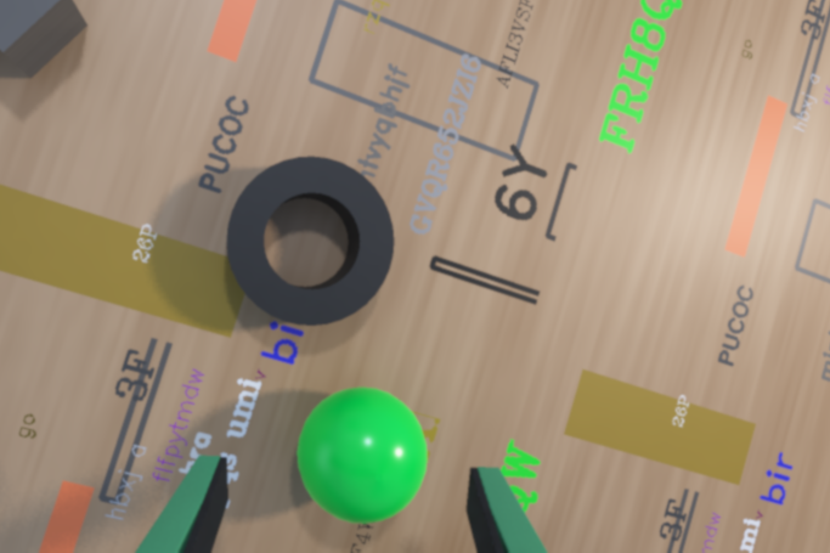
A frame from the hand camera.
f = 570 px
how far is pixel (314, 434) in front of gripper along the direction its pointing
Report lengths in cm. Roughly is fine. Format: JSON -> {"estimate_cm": 3}
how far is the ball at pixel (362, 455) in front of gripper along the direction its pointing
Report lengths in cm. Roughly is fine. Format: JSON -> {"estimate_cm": 2}
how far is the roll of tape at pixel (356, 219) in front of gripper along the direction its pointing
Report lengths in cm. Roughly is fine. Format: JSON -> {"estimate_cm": 6}
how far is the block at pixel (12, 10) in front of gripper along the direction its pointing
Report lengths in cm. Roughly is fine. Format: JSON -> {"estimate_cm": 5}
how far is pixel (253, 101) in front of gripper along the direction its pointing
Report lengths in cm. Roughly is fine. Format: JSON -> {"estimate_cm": 8}
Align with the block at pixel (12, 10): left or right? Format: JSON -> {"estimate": "left"}
